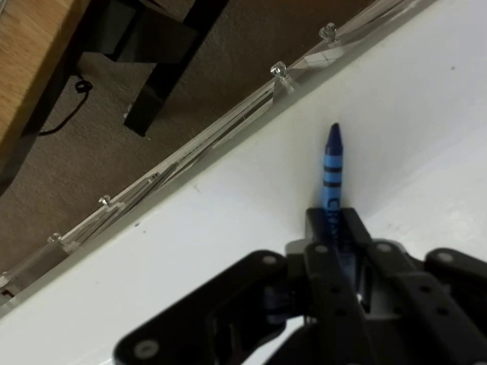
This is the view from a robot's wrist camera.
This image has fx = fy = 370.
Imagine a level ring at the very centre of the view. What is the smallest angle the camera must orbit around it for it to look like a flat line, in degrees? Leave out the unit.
73

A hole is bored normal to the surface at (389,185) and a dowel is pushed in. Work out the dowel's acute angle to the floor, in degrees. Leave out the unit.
90

